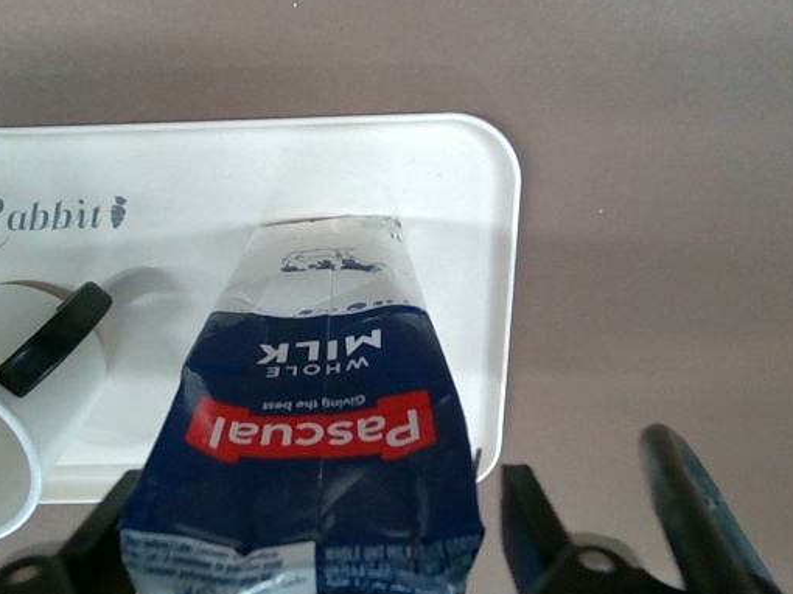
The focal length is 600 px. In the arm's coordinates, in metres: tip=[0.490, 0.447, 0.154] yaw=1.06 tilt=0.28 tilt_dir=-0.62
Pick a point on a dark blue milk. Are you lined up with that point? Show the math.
Dark blue milk: pixel (311, 428)
Spot straight below the gripper: (353, 260)
Error right in the image ≈ -0.002 m
Error up in the image ≈ 0.030 m (as if seen from straight overhead; perspective puts the point's pixel below the landing spot)
Image right, in the arm's axes = (cos(yaw), sin(yaw)) = (cos(1.06), sin(1.06)) = (0.489, 0.872)
Image up, in the arm's axes = (-sin(yaw), cos(yaw)) = (-0.872, 0.489)
Move = error right × image right + error up × image up = -0.002 × (0.489, 0.872) + 0.030 × (-0.872, 0.489) = (-0.027, 0.013) m
New position = tip + move = (0.490, 0.447) + (-0.027, 0.013) = (0.463, 0.460) m
Distance to move = √((-0.027)² + 0.013²) = 0.030 m
Lined up (within 0.02 m)? 0.030 ≥ 0.02, so no
